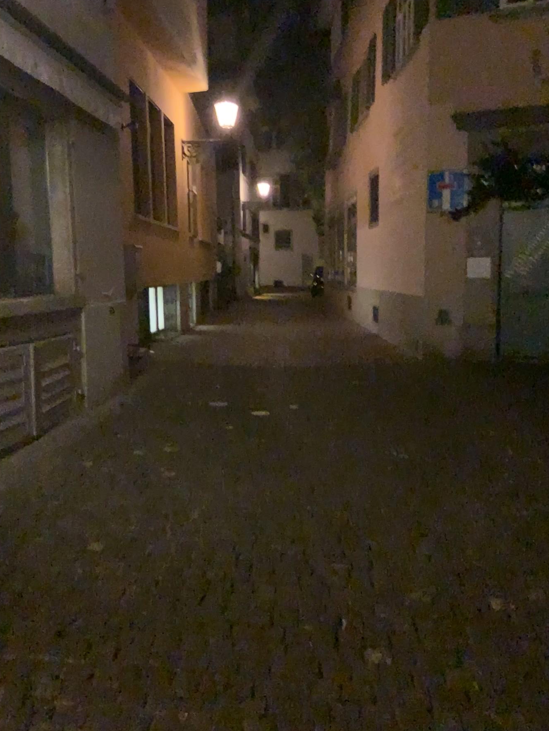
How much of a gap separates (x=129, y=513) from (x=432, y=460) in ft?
7.44

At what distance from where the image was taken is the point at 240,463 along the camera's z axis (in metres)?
4.66

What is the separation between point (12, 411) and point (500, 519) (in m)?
3.39

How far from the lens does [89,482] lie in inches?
164

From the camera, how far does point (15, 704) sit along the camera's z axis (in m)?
2.16

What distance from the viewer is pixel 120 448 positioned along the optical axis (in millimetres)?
4902

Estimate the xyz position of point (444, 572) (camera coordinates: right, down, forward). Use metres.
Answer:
(0.81, 0.99, 3.20)

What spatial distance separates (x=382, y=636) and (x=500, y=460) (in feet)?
8.43

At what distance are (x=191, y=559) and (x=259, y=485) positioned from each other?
1.10 m

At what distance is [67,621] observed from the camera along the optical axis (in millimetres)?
2630

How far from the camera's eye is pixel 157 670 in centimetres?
236

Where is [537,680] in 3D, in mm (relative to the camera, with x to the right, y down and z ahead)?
(936, 1123, 2394)

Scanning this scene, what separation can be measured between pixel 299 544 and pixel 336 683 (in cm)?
110

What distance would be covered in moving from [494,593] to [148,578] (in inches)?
61.3

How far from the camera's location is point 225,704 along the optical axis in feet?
7.22

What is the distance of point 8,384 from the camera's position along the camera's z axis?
4802 mm

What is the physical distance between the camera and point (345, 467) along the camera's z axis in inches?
184

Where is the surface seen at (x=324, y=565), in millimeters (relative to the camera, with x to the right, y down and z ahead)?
(237, 961, 3193)
